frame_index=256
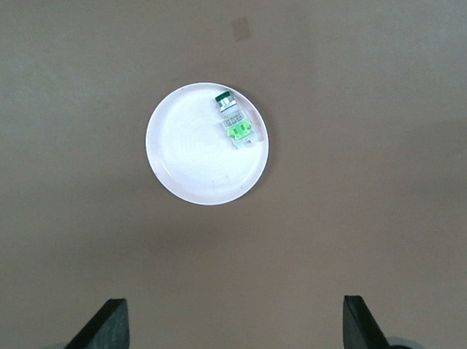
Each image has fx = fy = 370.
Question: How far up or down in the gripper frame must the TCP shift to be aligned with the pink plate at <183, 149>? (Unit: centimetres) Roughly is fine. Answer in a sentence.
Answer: Jog 5cm up.

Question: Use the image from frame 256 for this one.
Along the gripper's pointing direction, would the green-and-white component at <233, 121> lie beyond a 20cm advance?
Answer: Yes.

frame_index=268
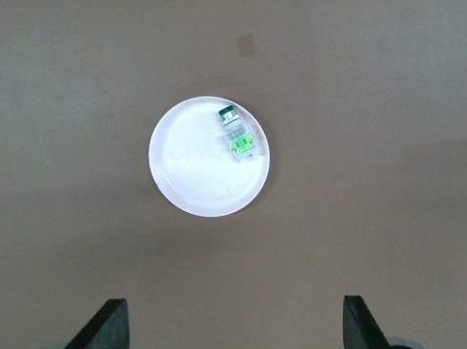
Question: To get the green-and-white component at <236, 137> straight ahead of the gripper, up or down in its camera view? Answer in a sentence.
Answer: Go up.

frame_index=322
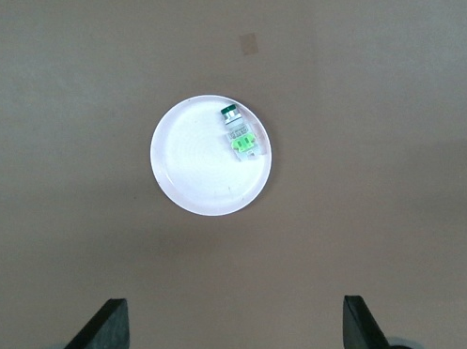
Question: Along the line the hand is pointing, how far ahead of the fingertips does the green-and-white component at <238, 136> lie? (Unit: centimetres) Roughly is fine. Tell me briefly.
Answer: Still 38cm.

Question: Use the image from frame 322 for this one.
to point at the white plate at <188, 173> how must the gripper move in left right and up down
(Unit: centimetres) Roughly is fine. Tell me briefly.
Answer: 10cm left and 2cm up, roughly.

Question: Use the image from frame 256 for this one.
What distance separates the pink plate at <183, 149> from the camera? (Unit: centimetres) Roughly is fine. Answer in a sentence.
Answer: That's 56cm.

